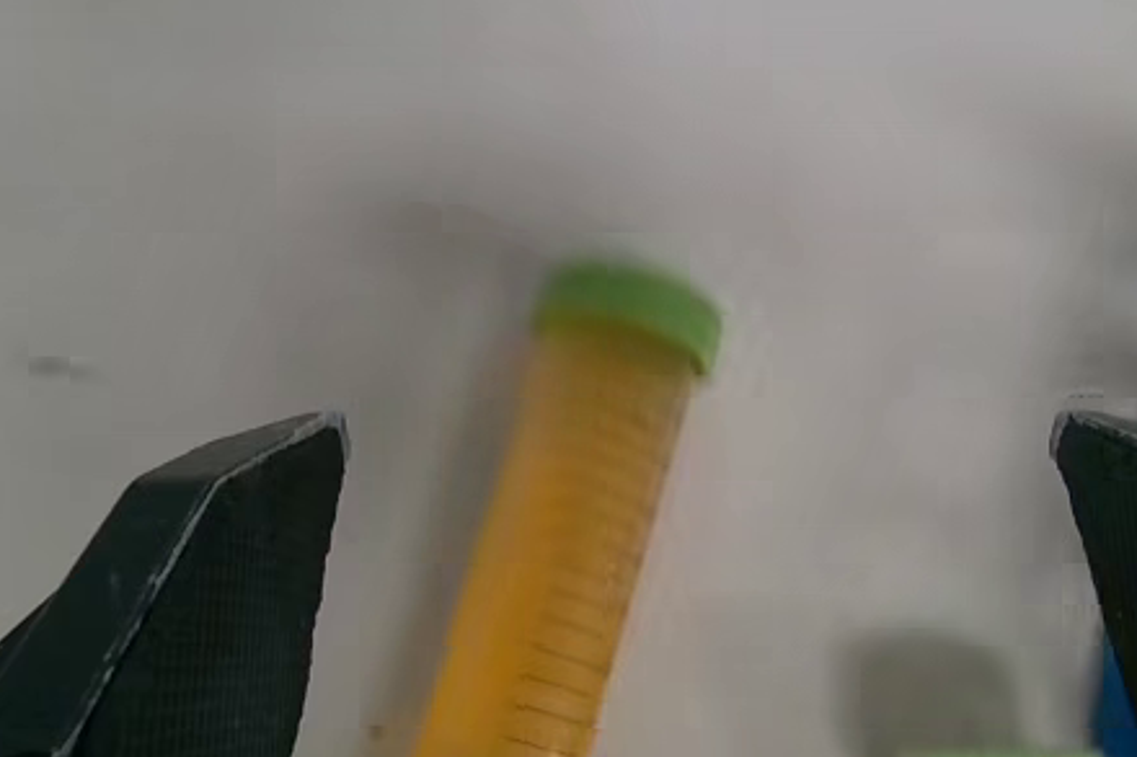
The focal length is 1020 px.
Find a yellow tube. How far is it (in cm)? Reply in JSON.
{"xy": [626, 337], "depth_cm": 18.2}
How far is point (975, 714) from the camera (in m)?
0.189
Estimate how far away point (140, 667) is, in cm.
6.1
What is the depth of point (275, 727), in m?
0.079
